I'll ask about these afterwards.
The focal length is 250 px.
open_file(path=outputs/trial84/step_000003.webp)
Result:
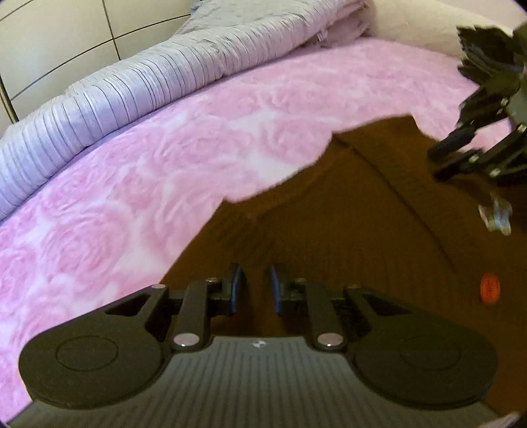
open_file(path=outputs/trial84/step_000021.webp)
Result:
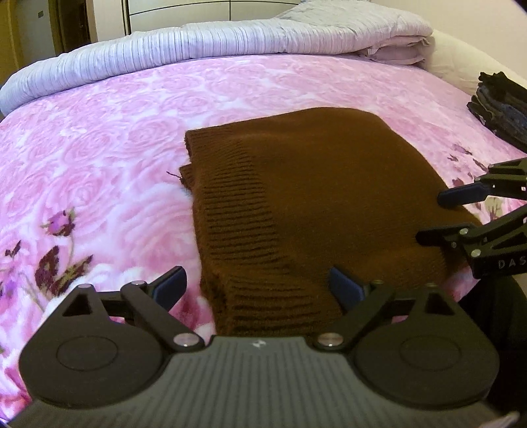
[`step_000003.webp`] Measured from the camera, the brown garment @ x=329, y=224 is one hundred sixty-six millimetres away.
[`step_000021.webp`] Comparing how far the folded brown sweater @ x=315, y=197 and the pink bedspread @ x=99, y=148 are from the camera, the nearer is the folded brown sweater.
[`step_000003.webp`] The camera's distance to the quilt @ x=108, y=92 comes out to three hundred twenty-one millimetres.
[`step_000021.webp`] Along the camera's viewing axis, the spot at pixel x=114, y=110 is three hundred eighty-nine millimetres out.
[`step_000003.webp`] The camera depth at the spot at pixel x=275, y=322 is one hundred twenty-five millimetres.
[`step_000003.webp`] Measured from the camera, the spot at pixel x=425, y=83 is three hundred eighty millimetres away.
